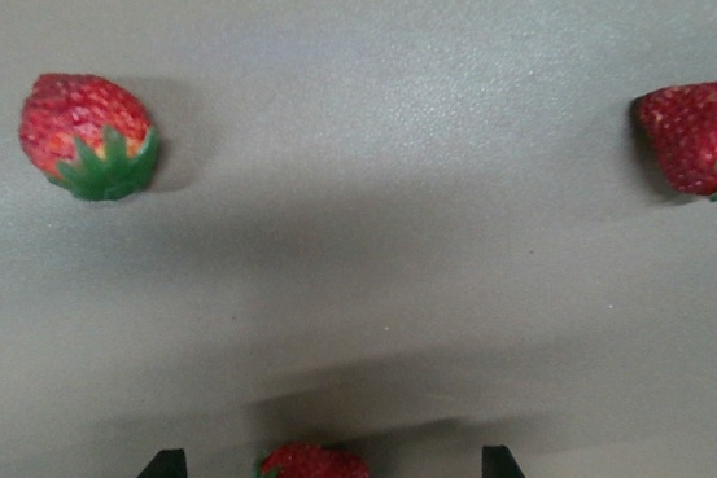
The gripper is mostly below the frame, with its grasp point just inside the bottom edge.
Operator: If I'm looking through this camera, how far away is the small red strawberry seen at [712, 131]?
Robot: about 12.4 cm
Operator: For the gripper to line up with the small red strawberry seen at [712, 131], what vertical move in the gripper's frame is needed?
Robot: up by 10.0 cm
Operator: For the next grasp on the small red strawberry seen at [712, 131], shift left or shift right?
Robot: right
